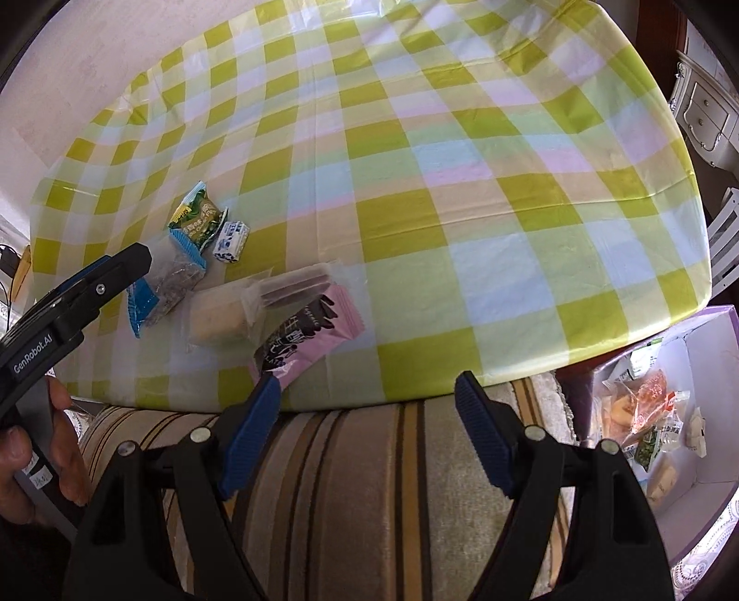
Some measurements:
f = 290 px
From where the picture was taken, the spot at pixel [442, 297] is about 0.17 metres away.
From where the picture was taken, the spot at pixel [150, 199] is about 0.31 metres away.
From where the picture was taken, the spot at pixel [542, 271] is about 0.16 metres away.
From where the picture was taken, the spot at pixel [239, 317] is about 0.17 metres away.
From where the picture was taken, the spot at pixel [378, 133] is about 0.24 metres away.
From where the picture was taken, the spot at pixel [435, 337] is about 0.16 metres away.
Measured from the camera, the spot at pixel [491, 157] is 0.20 metres away.
The estimated distance from the spot at pixel [239, 317] to the spot at pixel [442, 297] is 0.13 metres.
